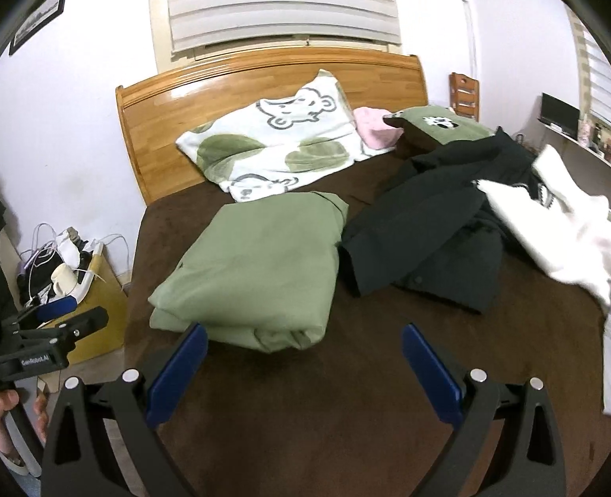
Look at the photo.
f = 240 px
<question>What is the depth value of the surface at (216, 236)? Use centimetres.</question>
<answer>42.2</answer>
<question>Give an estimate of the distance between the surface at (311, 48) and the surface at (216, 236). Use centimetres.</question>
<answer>89.4</answer>
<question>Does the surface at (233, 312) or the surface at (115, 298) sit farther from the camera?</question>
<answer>surface at (115, 298)</answer>
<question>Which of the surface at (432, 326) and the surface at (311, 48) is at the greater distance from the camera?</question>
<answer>surface at (311, 48)</answer>
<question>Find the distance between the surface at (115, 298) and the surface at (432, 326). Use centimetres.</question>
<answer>114.9</answer>
